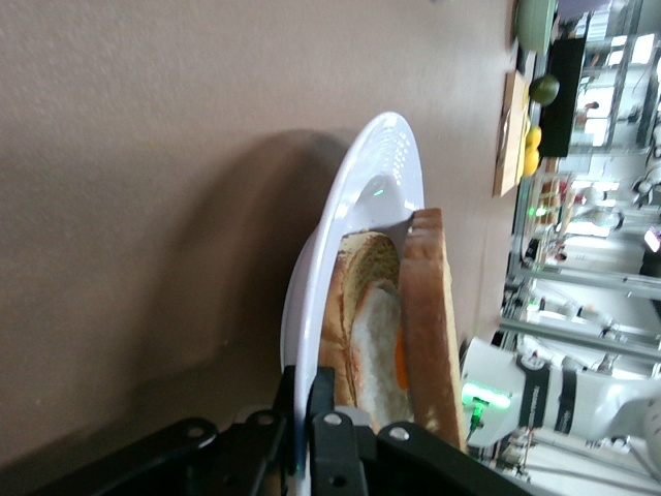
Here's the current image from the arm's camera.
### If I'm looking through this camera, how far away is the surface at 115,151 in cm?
11.6

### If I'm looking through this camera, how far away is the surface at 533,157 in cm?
107.7

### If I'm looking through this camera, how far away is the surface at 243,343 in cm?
17.6

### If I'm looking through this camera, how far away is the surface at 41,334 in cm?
10.5

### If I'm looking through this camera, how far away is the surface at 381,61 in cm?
26.7

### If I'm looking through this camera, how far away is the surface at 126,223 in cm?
12.2

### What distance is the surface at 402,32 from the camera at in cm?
29.1

